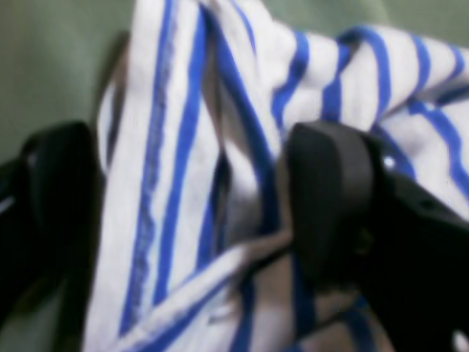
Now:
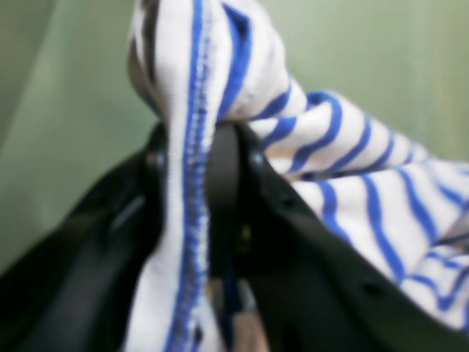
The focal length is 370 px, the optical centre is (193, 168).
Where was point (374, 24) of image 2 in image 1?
out of view
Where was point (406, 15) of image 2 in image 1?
out of view
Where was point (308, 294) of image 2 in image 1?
on the gripper
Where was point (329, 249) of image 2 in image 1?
on the gripper
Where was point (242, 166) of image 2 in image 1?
on the gripper
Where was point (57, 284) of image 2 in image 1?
on the gripper
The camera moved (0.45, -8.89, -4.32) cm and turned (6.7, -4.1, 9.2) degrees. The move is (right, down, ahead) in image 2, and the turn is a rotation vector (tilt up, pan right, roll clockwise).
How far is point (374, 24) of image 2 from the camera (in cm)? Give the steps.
Same point in image 1: out of view, so can't triangulate
Depth ≈ 25.2 cm
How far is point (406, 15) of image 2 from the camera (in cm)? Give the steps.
Same point in image 1: out of view, so can't triangulate
Depth ≈ 25.8 cm
